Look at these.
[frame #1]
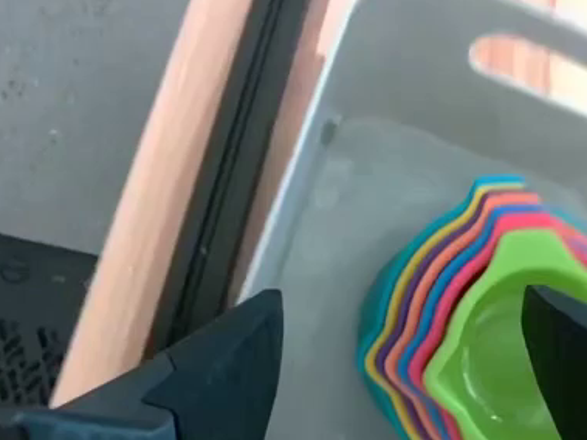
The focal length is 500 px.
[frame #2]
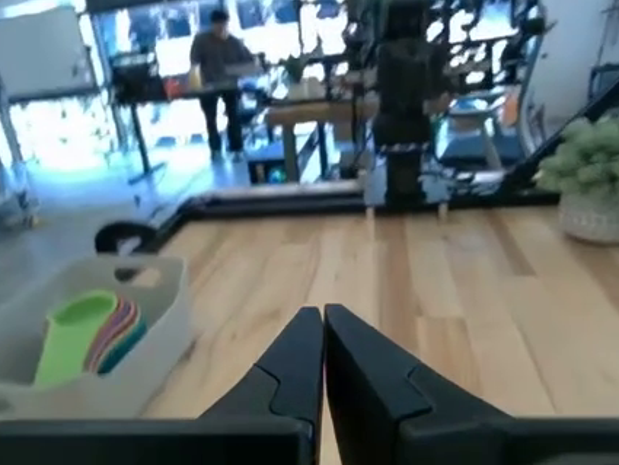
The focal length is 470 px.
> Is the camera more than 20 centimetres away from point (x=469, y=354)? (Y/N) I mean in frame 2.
Y
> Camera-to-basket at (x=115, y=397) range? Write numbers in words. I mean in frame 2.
thirty-three centimetres
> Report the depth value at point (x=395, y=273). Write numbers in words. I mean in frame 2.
fifty-six centimetres
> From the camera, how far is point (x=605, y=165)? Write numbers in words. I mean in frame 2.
fifty-three centimetres
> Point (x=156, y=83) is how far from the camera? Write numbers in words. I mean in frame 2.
three hundred ninety-three centimetres
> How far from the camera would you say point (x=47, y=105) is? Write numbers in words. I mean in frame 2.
four hundred seven centimetres
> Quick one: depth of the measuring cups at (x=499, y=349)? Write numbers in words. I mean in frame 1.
thirteen centimetres
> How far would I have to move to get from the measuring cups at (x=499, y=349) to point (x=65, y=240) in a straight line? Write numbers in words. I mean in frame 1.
ninety-three centimetres
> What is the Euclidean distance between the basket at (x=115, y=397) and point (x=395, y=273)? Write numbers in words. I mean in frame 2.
thirty-four centimetres
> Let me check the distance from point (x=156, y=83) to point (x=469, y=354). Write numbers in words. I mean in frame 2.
four hundred four centimetres
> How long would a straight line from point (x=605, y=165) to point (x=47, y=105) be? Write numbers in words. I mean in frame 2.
four hundred fifty-five centimetres
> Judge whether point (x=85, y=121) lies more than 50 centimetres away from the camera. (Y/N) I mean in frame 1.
Y
